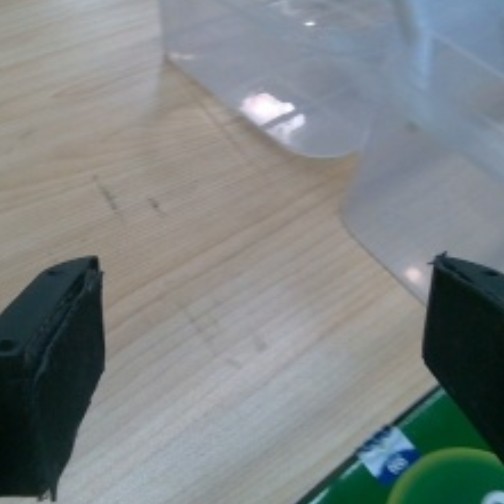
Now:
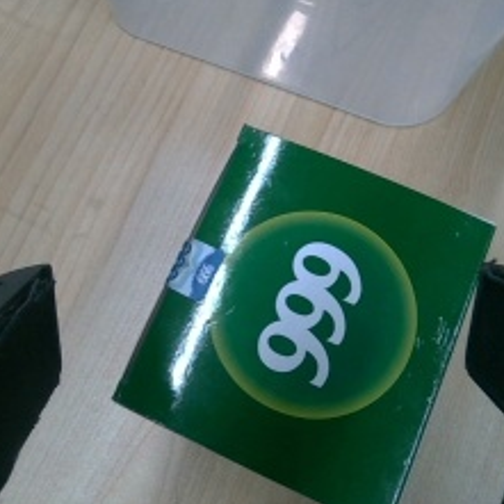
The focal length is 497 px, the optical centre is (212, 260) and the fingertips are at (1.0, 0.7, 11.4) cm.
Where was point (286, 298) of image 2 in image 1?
out of view
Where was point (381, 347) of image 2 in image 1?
out of view
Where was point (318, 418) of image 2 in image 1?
out of view
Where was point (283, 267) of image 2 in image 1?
[472, 500]
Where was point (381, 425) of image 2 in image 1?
out of view
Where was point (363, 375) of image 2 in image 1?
out of view
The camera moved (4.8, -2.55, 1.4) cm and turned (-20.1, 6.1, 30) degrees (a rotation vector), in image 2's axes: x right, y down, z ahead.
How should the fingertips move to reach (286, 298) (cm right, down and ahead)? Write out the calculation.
Same point in image 1: out of view, so can't triangulate
Depth by eye ~ 13.5 cm
Right of the camera = (x - centre x) * depth / focal length = (286 - 212) * 13.5 / 497 = 2.0 cm
Down from the camera = (y - centre y) * depth / focal length = (298 - 260) * 13.5 / 497 = 1.0 cm
From the fingertips = (right, down, depth) - fingertips = (2.0, 1.0, 13.5) - (1.0, 0.7, 11.4) = (1.0, 0.3, 2.1) cm
Would closing now pinch that exact spot? no
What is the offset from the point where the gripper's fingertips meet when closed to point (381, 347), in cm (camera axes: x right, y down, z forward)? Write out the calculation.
Same point in image 1: out of view, so can't triangulate
Depth by eye ~ 13.1 cm
Right of the camera = (x - centre x) * depth / focal length = (381 - 212) * 13.1 / 497 = 4.5 cm
Down from the camera = (y - centre y) * depth / focal length = (347 - 260) * 13.1 / 497 = 2.3 cm
From the fingertips = (right, down, depth) - fingertips = (4.5, 2.3, 13.1) - (1.0, 0.7, 11.4) = (3.5, 1.6, 1.7) cm
Would closing now pinch that exact spot? no
